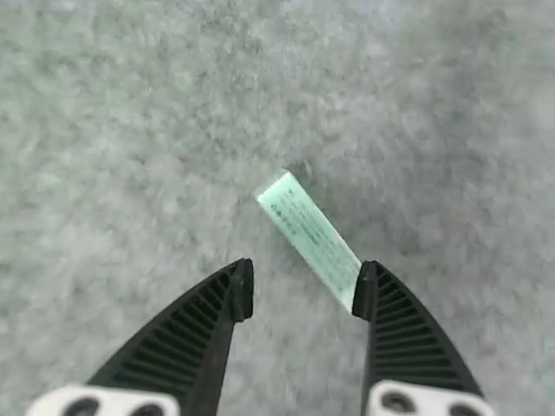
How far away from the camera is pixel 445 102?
174mm

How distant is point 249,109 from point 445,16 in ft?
0.313

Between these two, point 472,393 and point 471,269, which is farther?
point 471,269

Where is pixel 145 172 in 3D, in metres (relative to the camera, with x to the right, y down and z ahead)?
(-0.055, -0.014, 0.154)

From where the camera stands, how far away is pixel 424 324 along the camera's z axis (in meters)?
0.098

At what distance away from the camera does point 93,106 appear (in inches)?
5.83

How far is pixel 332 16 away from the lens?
0.162 metres

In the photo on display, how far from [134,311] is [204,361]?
0.085 meters

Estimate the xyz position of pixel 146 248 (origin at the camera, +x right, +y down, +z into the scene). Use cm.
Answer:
(-5.6, 1.6, 15.7)

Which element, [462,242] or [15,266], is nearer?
[15,266]

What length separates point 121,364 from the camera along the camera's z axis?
0.084 m

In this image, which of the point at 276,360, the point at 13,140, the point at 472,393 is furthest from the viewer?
the point at 276,360

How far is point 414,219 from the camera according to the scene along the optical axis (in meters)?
0.177

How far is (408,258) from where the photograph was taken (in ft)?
0.586

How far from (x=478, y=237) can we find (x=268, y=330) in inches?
4.18

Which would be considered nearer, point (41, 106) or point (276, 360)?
point (41, 106)

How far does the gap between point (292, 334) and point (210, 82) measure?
11.2 cm

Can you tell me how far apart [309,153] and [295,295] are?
0.061 m

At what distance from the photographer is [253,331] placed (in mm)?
169

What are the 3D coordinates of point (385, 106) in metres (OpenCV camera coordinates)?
(0.043, -0.044, 0.169)

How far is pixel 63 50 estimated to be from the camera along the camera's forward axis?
144 mm

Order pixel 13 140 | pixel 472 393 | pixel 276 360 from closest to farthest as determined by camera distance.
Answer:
pixel 472 393, pixel 13 140, pixel 276 360
